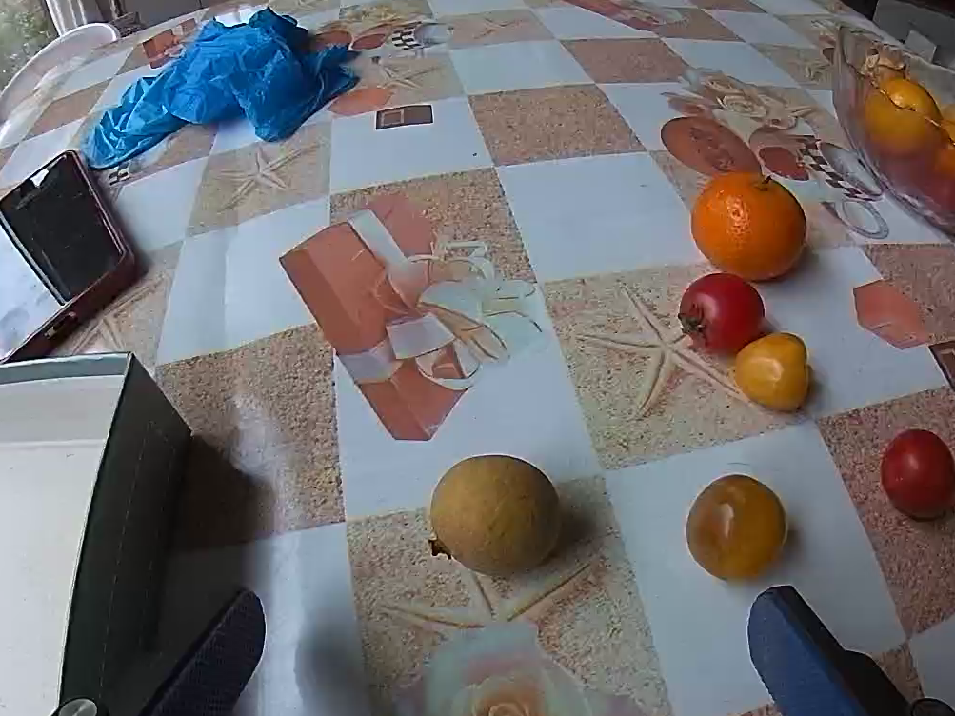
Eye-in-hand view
**Question:** Please tell me whether the patterned table seen at (594,168) or the brown round fruit seen at (493,527) is farther from the camera.
**Answer:** the patterned table

**Question:** distance camera the grey tray seen at (117,454)
**Answer:** 113 millimetres

**Question:** I need the width of the brown round fruit seen at (493,527).
**Answer:** 29 millimetres

